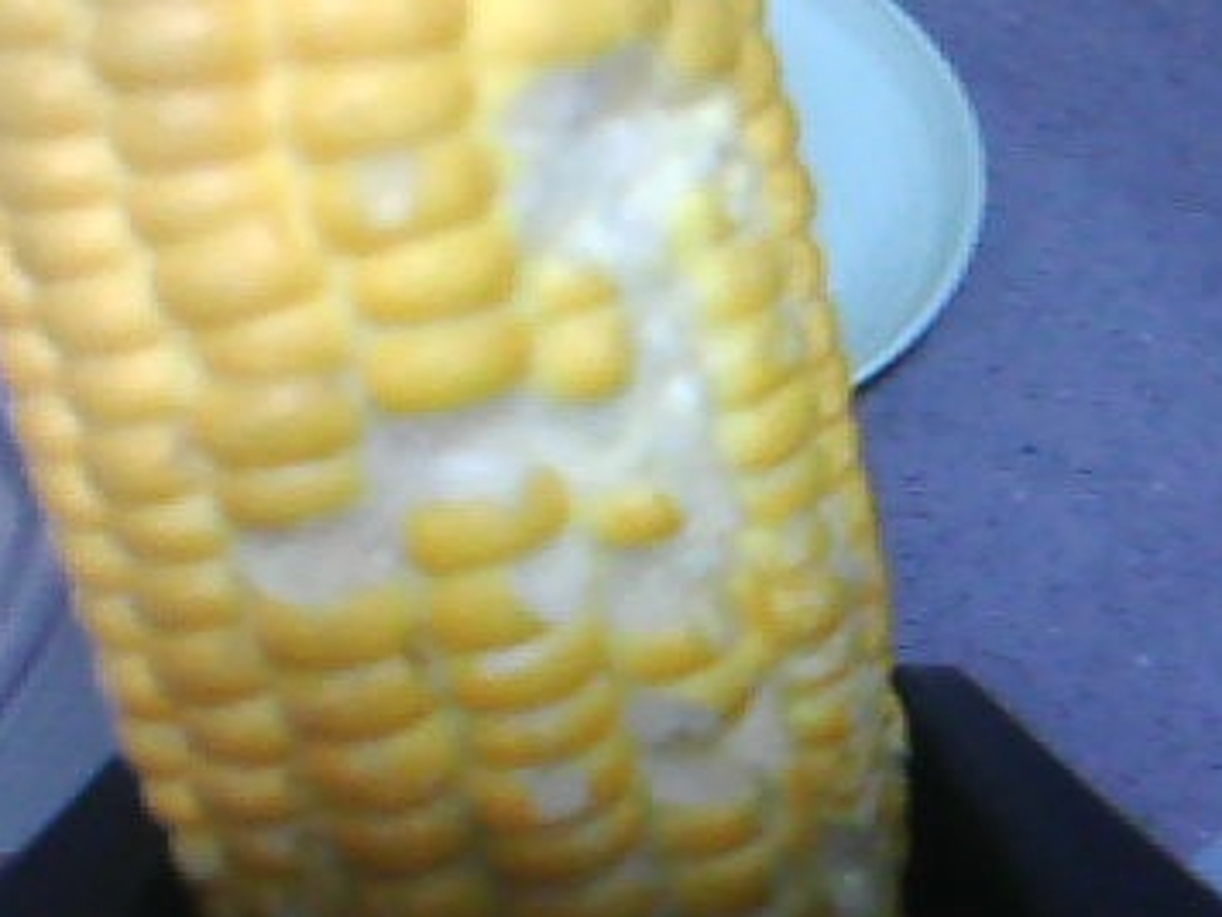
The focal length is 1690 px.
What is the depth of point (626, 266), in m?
0.081
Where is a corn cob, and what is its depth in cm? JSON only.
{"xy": [334, 12], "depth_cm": 7.5}
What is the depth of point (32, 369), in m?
0.083
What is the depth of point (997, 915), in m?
0.086
